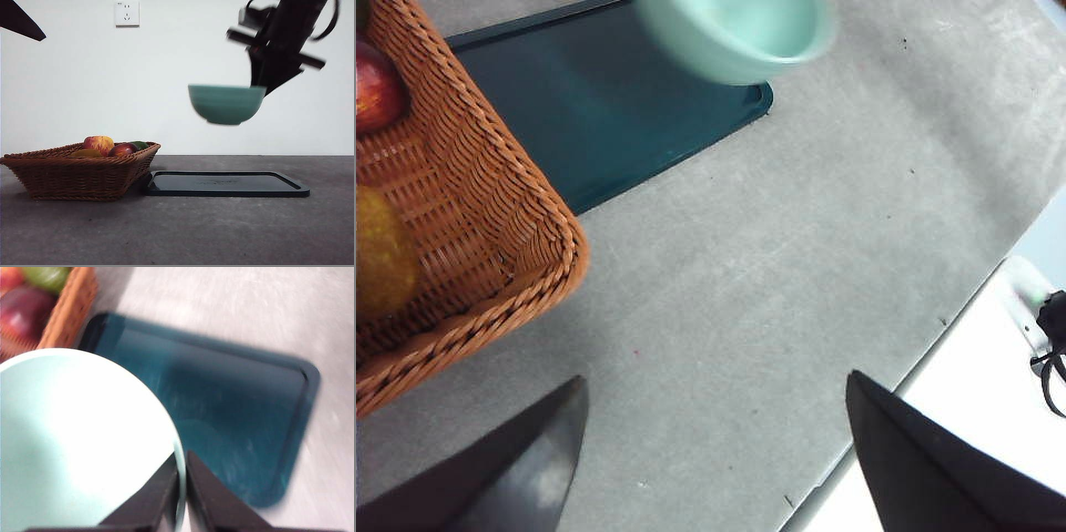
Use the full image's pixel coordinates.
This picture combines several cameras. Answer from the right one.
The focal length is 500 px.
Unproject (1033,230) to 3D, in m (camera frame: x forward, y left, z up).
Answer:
(0.558, -0.345, 0.040)

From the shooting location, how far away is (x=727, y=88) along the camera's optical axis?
461mm

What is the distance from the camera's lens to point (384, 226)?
0.254 metres

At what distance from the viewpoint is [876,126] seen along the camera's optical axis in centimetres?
52.7

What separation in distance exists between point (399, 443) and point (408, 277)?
91 millimetres

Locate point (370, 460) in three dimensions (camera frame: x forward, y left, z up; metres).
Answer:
(0.261, 0.181, -0.101)

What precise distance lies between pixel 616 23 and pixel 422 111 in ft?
0.640

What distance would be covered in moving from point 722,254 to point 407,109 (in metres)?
0.227

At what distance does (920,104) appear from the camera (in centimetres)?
57.2

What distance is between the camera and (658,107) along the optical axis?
42.2cm

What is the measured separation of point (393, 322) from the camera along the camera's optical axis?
0.280 m

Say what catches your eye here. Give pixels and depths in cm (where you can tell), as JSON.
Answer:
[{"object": "bowl", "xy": [738, 34]}, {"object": "desk", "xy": [800, 278], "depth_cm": 41.2}, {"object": "basket", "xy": [479, 221], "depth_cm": 31.7}, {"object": "tray", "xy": [612, 111], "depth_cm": 40.3}]

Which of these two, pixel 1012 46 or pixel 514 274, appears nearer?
pixel 514 274

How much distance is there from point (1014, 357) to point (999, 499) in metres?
0.460

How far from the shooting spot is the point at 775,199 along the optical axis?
1.428 ft

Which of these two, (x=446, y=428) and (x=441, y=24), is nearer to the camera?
(x=446, y=428)

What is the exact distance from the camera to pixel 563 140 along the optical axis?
0.375 meters
